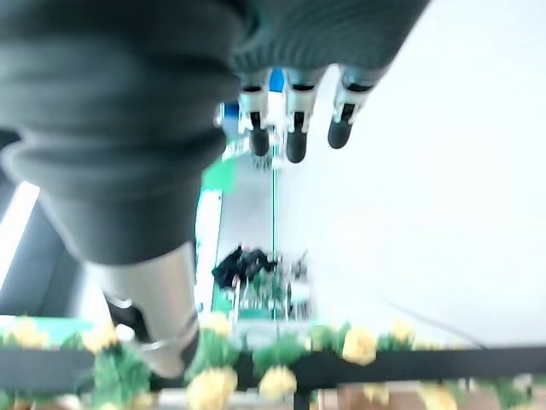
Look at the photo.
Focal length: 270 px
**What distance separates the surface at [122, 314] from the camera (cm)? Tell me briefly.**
Roughly 7.5 centimeters.

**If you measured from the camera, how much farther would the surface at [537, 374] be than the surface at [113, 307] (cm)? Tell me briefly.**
20.6 centimeters farther.

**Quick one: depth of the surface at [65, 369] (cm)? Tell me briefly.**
Roughly 23.5 centimeters.

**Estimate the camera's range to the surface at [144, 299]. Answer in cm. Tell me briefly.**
That's 7.2 centimeters.

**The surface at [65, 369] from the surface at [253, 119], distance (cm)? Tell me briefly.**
That's roughly 26.3 centimeters.

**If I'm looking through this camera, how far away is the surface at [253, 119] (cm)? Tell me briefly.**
The surface at [253, 119] sits about 16.2 centimeters away.

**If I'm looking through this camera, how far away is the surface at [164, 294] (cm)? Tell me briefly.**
Depth: 7.2 centimeters.

